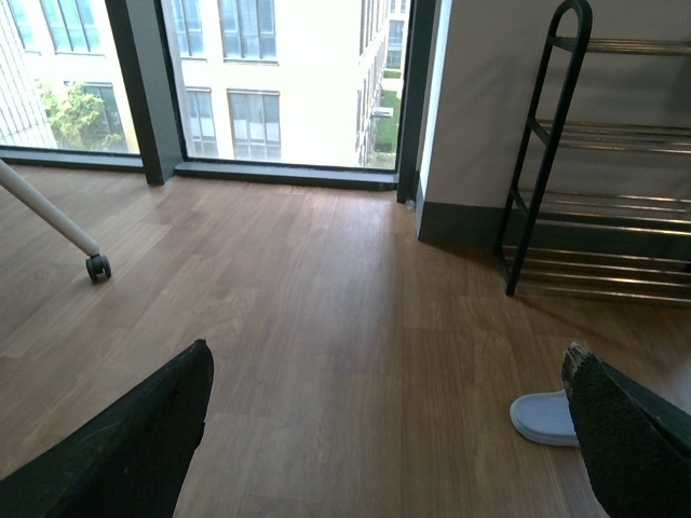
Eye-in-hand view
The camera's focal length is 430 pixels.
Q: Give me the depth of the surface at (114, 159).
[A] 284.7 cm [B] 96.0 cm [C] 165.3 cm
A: C
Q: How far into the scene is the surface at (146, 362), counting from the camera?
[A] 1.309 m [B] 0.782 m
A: B
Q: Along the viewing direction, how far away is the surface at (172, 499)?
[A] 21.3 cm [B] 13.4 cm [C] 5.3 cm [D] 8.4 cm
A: D
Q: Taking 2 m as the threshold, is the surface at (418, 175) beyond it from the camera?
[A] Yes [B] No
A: B
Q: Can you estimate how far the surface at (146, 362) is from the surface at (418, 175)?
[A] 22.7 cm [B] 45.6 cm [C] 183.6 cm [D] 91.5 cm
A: D
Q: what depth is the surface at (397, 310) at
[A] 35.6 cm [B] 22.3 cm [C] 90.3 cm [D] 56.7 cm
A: C
